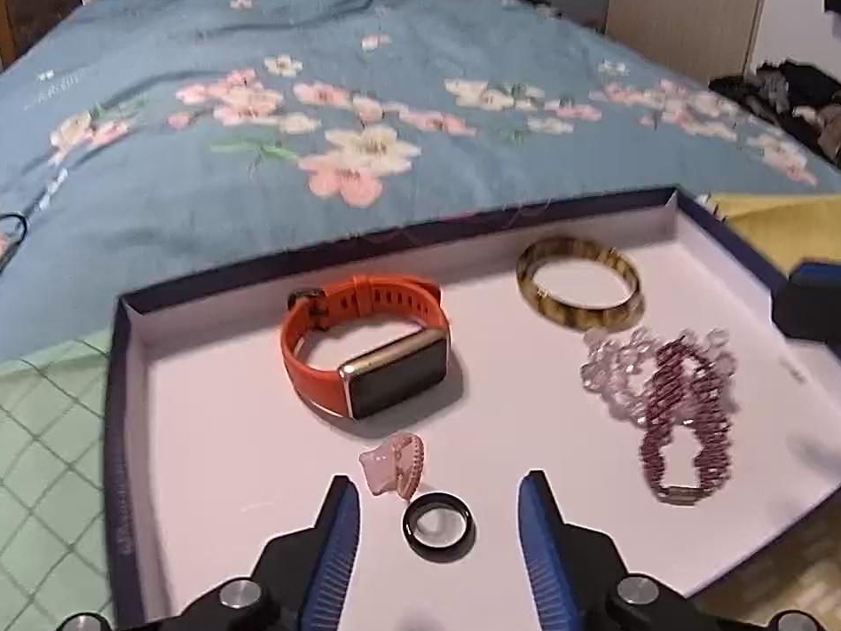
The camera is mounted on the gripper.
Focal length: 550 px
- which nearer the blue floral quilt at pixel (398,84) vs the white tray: the white tray
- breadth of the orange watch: 0.06 m
